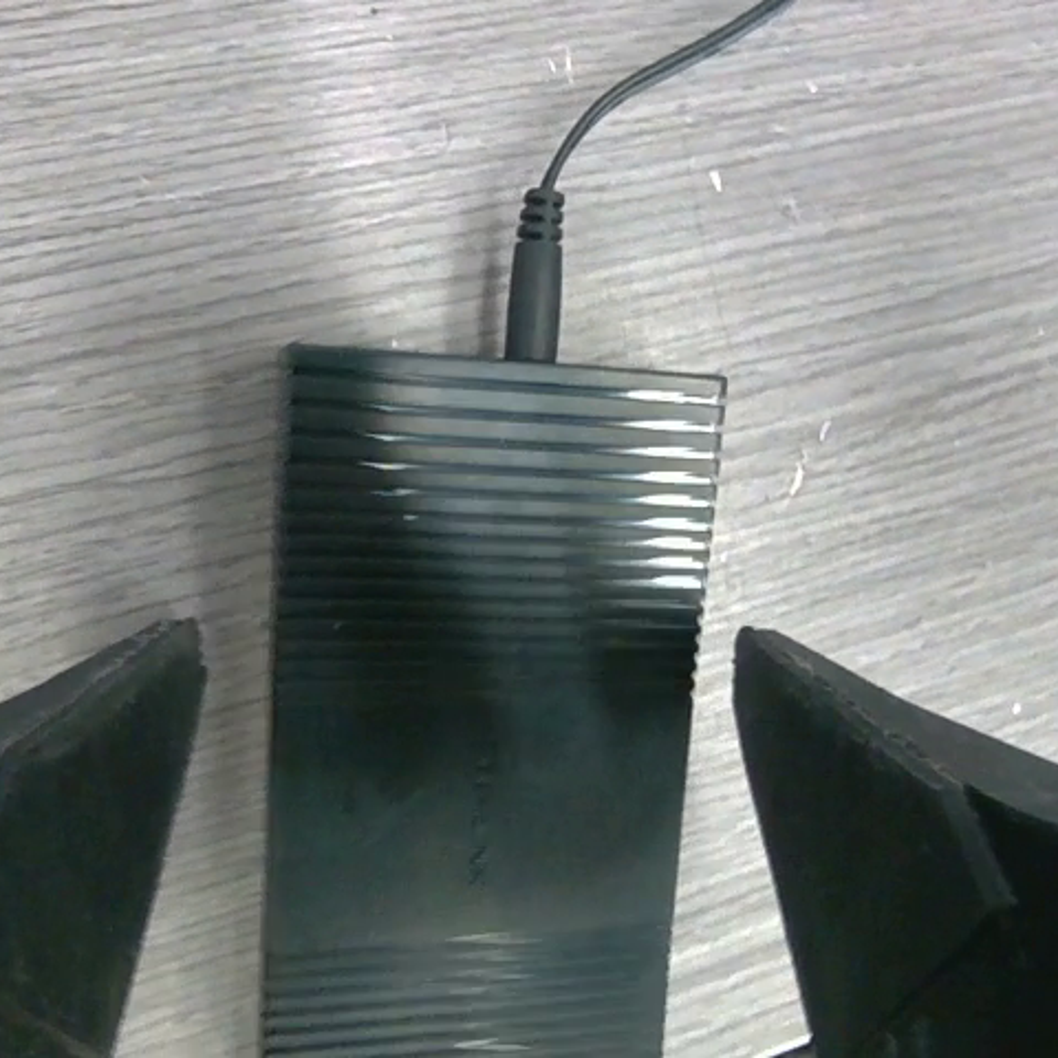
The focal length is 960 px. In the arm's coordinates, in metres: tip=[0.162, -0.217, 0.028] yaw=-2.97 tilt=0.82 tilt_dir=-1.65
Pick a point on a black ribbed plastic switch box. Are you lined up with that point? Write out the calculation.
Black ribbed plastic switch box: at (497, 497)
Spot straight below the gripper: (464, 648)
Gap right in the image ≈ 0.000 m
Gap up in the image ≈ 0.025 m
Image right, in the arm's axes = (cos(yaw), sin(yaw)) = (cos(-2.97), sin(-2.97)) = (-0.985, -0.171)
Image up, in the arm's axes = (-sin(yaw), cos(yaw)) = (0.171, -0.985)
Move = gap right * image right + gap up * image up = 0.000 * (-0.985, -0.171) + 0.025 * (0.171, -0.985) = (0.004, -0.025) m
New position = tip + move = (0.162, -0.217) + (0.004, -0.025) = (0.166, -0.242) m
Length of the move = sqrt(0.004^2 + (-0.025)^2) = 0.025 m
Lined up (within 0.02 m)? 0.025 >= 0.02, so no
